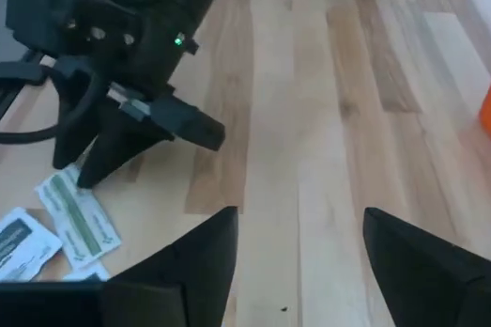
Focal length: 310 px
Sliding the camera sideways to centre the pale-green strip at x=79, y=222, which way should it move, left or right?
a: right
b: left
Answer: b
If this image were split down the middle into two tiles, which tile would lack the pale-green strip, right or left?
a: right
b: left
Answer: a
